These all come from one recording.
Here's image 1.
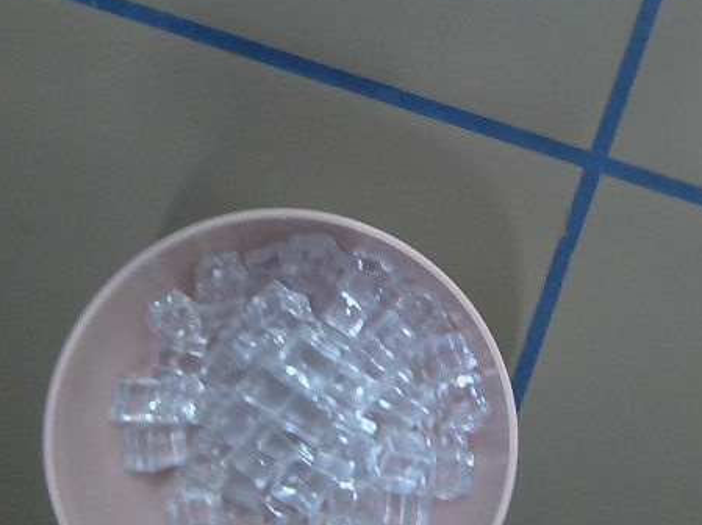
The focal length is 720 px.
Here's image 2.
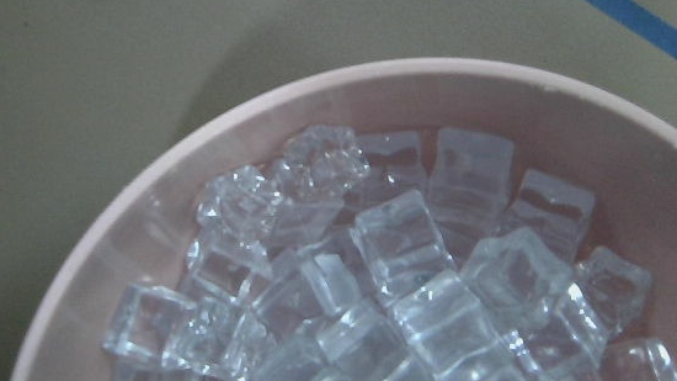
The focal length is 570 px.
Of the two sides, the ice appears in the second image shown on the right.
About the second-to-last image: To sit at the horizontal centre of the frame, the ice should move right.
